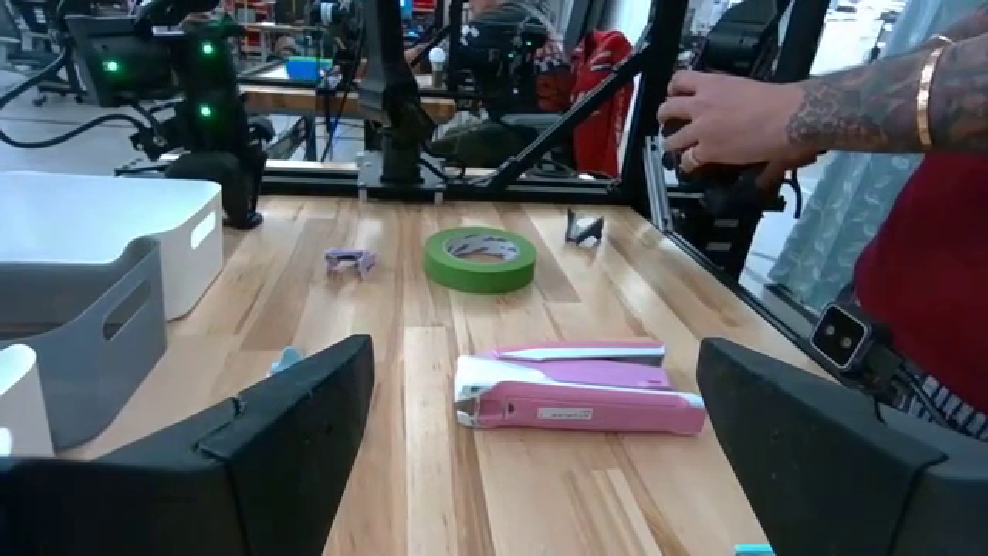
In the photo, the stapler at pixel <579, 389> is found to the right of the gripper.
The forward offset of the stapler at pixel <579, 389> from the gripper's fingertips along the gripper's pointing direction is 0.192m.
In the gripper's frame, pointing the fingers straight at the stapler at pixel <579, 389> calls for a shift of 0.044m right and 0.125m down.
